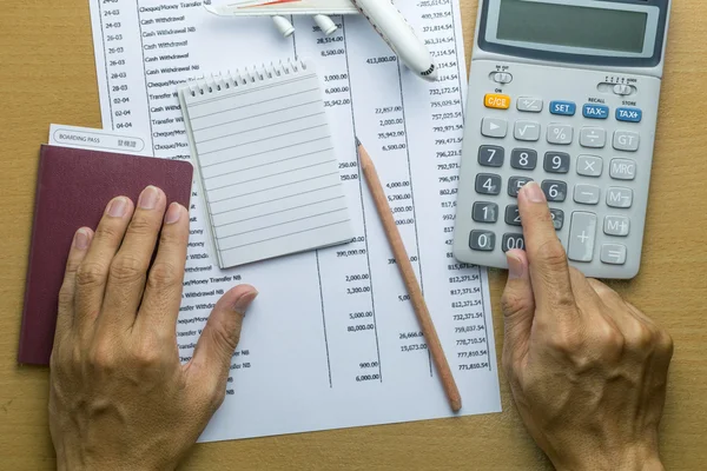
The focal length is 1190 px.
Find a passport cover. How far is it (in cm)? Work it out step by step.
Location: (74, 210)
Opposite edges: (18, 360), (121, 156)
Size in the image = √((121 − 18)² + (360 − 156)²) = 229 px
Real size ≈ 13.1 cm
Depth = focal length × real size / size in the image = 1190 × 13.1 / 229 = 68.1 cm
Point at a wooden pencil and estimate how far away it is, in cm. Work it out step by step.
Location: (410, 278)
Opposite edges: (356, 139), (457, 410)
Size in the image = √((457 − 356)² + (410 − 139)²) = 289 px
Real size ≈ 16.5 cm
Depth = focal length × real size / size in the image = 1190 × 16.5 / 289 = 67.9 cm
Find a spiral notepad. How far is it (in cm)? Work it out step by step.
Location: (266, 163)
Opposite edges: (243, 73), (290, 252)
Size in the image = √((290 − 243)² + (252 − 73)²) = 185 px
Real size ≈ 10.6 cm
Depth = focal length × real size / size in the image = 1190 × 10.6 / 185 = 68.2 cm
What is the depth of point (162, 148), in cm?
68.6
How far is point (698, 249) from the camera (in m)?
0.682
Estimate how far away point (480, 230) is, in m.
0.673
